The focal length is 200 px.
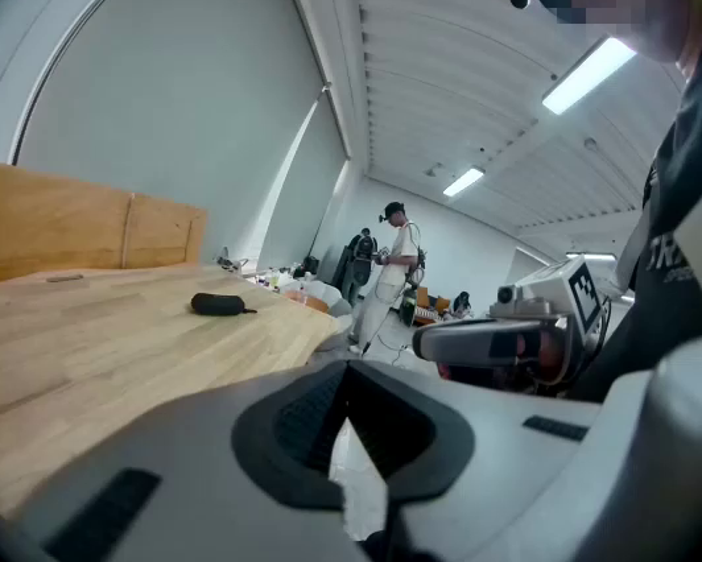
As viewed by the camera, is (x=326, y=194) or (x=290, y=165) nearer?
(x=290, y=165)

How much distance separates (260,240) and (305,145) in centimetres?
104.7

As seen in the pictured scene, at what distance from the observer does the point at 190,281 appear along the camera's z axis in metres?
0.62

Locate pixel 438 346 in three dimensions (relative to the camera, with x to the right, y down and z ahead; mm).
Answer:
(55, 41, 118)

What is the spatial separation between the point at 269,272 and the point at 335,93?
201.5 cm

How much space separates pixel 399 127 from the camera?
2.21 metres

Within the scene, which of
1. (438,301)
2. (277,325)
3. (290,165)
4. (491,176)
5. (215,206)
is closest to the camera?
(277,325)

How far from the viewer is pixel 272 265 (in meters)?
2.16

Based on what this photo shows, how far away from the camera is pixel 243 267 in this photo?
5.344ft

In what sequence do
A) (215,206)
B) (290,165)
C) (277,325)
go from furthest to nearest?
(290,165) → (215,206) → (277,325)

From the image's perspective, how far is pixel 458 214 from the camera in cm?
383.6

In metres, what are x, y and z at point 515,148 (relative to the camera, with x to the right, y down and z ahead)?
(1.882, -1.452, 1.598)

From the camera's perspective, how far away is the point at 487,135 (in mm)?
1662

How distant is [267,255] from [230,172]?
1.02 metres

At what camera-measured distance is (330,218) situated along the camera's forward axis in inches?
132.07

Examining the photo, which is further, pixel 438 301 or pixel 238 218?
pixel 438 301

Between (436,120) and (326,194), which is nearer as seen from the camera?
(436,120)

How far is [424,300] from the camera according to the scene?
3863 millimetres

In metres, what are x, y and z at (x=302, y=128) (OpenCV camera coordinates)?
(-0.440, -1.402, 1.507)

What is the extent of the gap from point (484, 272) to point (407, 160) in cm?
279.5

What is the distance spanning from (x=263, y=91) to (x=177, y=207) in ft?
3.09

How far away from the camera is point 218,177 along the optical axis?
94.1 cm

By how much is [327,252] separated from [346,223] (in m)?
0.70
